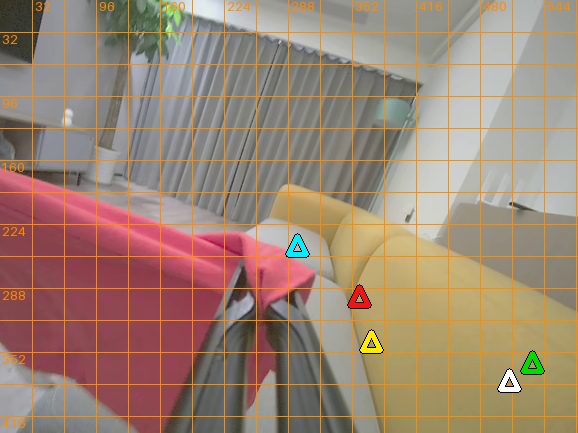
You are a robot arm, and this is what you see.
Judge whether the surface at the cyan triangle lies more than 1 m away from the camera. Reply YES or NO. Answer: YES
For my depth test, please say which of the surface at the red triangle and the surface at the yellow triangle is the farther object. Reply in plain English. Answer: The surface at the red triangle, I'd say.
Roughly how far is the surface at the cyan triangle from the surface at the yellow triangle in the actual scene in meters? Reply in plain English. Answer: It comes to 0.97 m.
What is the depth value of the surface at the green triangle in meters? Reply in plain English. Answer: The depth is 0.39 m.
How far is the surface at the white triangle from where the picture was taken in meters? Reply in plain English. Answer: The depth is 0.40 m.
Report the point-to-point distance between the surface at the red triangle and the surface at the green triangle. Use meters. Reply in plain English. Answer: About 0.87 m.
